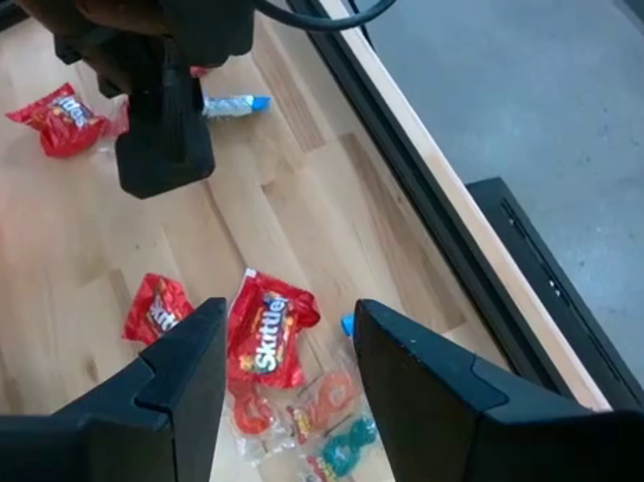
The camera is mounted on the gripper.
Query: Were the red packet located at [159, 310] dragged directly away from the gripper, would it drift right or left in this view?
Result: Left
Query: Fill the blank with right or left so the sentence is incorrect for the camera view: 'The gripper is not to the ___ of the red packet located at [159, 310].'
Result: Right
